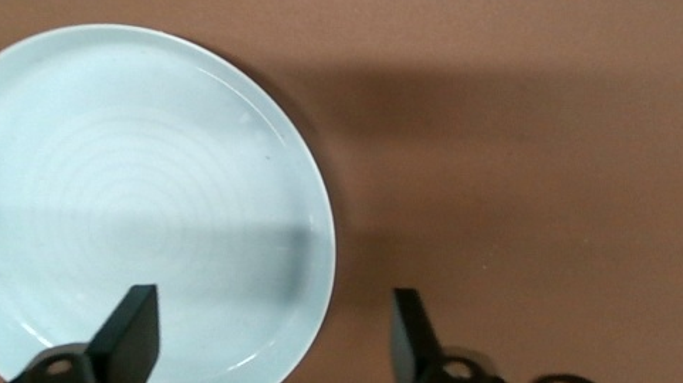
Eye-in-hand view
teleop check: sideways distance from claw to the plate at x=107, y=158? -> Left 3.1 in.
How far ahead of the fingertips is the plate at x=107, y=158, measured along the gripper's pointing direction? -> 3.2 in.
